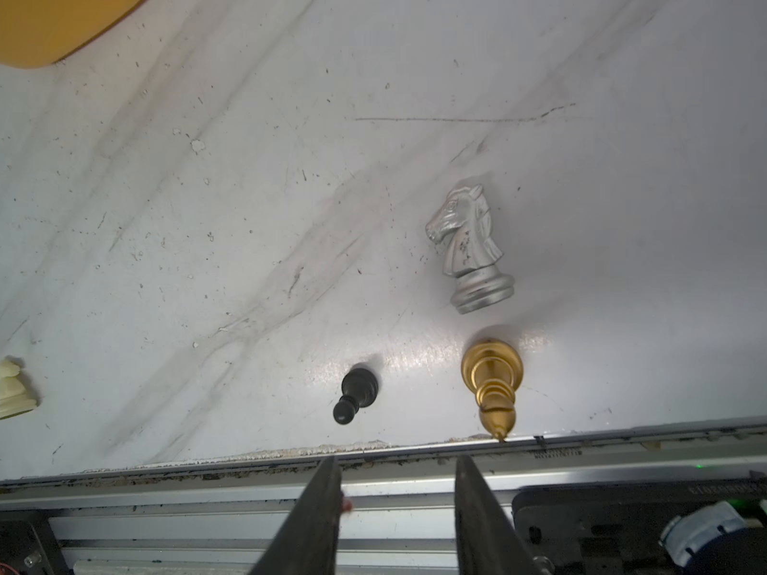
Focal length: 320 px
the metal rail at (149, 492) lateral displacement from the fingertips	left by 8 inches
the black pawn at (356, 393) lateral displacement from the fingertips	left by 1 inch
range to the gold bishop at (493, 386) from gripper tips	2 inches
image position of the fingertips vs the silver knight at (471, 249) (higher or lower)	lower
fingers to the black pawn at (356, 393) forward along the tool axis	3 inches
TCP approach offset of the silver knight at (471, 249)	3 inches
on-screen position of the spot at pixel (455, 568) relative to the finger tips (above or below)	below
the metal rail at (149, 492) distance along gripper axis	4 inches
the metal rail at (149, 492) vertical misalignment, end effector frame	down by 6 inches
